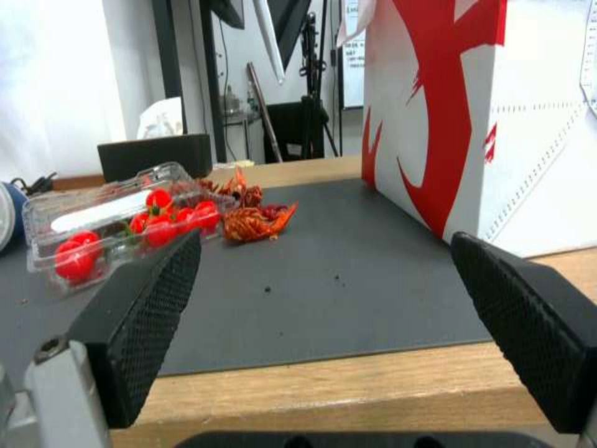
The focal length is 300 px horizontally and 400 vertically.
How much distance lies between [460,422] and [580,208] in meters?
0.21

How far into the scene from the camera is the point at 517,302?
3.35 inches

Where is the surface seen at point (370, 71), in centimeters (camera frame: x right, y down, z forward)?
(9.9, -15.9, 41.8)

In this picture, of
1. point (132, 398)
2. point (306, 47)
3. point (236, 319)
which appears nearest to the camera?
point (132, 398)

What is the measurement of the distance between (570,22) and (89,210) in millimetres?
539

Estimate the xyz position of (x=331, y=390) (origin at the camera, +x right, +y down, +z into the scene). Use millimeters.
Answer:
(18, 70, 169)

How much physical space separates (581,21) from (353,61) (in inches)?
94.80

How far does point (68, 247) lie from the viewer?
300 millimetres

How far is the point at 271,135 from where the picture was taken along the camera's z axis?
265.5 centimetres

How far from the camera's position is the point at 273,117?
2794mm

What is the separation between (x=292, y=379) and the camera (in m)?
0.18

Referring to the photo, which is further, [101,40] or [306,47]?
[306,47]

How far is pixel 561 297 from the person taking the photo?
0.08m

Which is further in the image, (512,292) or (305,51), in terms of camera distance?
(305,51)

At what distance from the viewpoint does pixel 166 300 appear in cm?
9.3

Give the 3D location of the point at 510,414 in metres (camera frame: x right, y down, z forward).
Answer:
(0.113, 0.076, 0.160)

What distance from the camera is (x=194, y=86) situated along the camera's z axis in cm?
108.4

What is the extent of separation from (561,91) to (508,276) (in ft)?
0.75

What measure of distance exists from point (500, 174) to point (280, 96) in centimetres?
269.2

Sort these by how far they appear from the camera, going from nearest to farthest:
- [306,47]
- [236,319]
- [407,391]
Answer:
[407,391]
[236,319]
[306,47]

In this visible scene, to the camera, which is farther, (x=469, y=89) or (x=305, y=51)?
(x=305, y=51)

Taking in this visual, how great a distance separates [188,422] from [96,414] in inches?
4.53

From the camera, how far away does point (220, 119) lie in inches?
53.57
